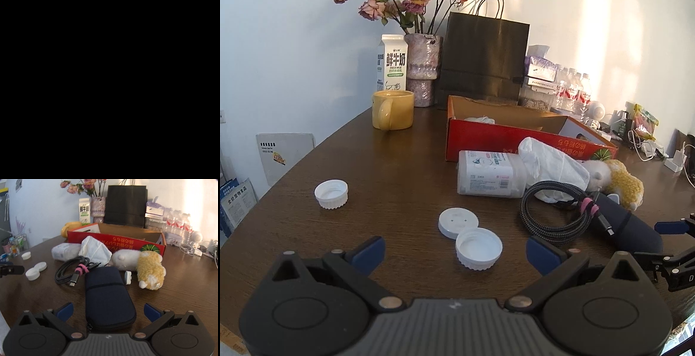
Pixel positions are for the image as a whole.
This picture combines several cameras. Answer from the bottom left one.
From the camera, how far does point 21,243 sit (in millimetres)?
1284

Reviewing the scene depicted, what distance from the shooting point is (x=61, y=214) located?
939 mm

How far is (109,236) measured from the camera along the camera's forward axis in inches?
12.02

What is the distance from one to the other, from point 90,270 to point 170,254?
0.359 metres

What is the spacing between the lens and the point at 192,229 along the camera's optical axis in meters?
0.510

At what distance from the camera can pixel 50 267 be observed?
0.279 meters

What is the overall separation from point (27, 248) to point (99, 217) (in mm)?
1598

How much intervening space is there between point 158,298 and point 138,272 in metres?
0.065

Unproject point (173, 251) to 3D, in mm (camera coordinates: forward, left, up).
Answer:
(452, -306, 85)

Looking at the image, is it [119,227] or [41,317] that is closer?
[41,317]

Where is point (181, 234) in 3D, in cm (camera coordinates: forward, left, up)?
(56.5, -46.6, 22.4)

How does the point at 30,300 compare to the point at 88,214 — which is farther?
the point at 88,214

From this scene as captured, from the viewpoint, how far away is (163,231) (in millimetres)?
566

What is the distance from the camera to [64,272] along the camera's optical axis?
0.823 ft

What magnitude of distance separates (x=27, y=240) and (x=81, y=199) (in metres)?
1.463

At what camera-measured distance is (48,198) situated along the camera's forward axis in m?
0.909

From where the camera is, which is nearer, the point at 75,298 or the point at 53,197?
the point at 75,298

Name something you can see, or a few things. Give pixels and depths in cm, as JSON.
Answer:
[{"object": "navy pouch", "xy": [107, 295], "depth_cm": 15.8}, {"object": "red box", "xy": [116, 241], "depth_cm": 30.5}]
